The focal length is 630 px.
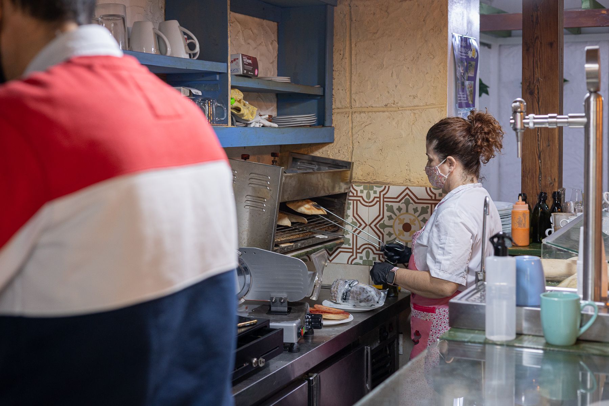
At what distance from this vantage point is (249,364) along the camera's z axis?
7.43 feet

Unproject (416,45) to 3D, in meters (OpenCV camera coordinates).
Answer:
(0.68, -0.94, 3.79)

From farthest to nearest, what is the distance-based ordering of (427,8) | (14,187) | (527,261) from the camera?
(427,8)
(527,261)
(14,187)

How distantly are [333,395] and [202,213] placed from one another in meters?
2.10

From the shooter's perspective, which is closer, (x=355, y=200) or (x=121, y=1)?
(x=121, y=1)

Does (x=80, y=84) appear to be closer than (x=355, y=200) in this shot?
Yes

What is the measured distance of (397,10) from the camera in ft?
12.6

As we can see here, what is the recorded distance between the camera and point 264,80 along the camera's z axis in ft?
11.2

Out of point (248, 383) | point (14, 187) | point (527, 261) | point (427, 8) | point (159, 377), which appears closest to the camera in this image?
point (14, 187)

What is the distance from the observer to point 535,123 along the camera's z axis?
1775mm

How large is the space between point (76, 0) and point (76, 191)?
1.04ft

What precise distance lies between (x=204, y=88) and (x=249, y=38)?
30.2 inches

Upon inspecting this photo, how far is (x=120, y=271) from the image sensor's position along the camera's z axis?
0.90 metres

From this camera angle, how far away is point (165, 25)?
2.88 m

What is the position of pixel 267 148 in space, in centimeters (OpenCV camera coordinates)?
(-24, -35, 404)

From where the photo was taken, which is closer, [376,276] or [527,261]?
[527,261]

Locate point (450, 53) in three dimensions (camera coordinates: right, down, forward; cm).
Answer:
(87, -89, 376)

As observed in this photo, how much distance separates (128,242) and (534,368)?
1.10 meters

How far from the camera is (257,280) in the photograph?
9.63ft

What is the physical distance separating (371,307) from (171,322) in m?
2.44

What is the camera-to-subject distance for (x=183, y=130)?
39.6 inches

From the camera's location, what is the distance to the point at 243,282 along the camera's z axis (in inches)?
115

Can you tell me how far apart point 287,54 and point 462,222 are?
1.83 metres
